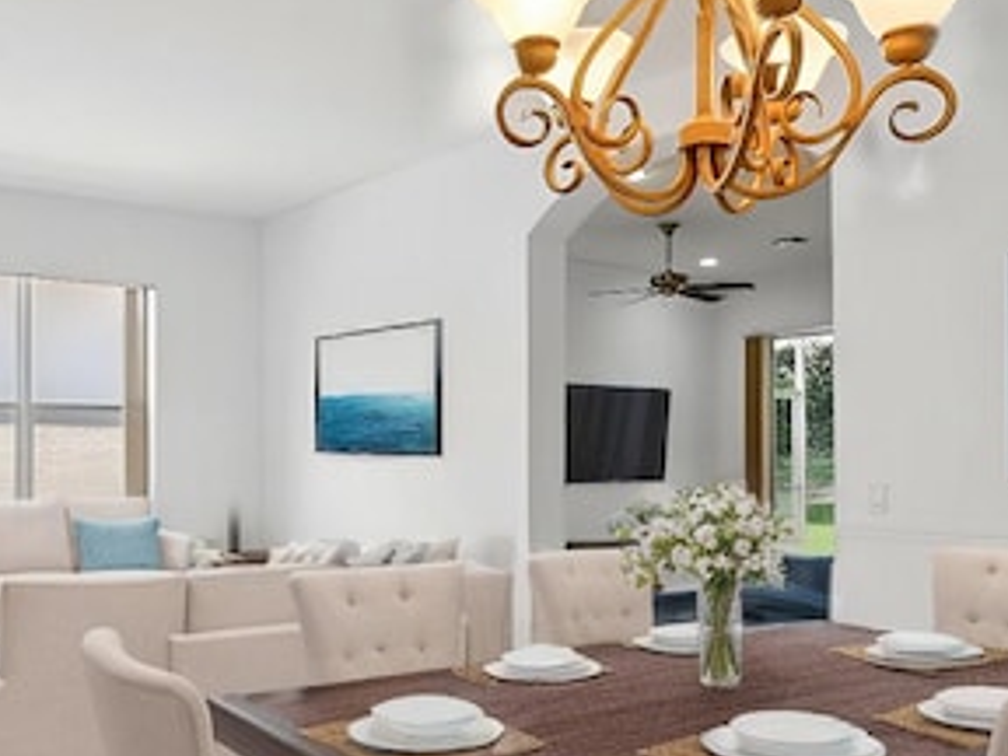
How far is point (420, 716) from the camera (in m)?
1.965
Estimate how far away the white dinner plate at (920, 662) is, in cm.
253.1
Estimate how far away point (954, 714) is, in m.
2.027
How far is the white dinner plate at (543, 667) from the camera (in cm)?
243.8
